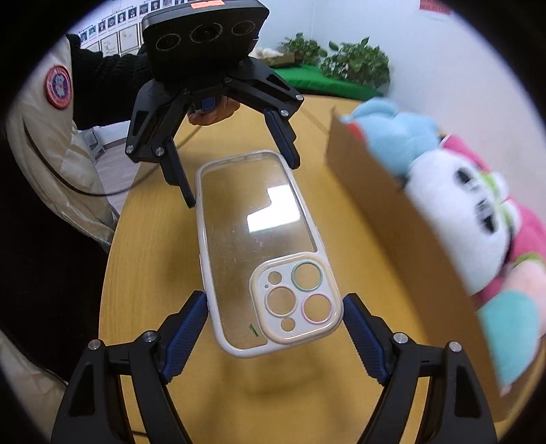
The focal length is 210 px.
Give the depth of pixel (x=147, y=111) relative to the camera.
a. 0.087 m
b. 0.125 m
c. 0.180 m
b
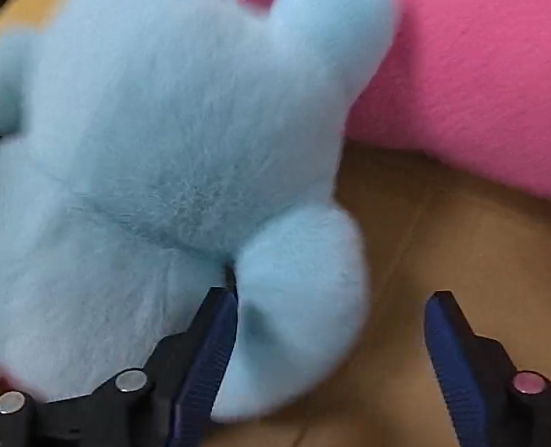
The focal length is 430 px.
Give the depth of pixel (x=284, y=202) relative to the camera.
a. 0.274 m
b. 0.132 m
b
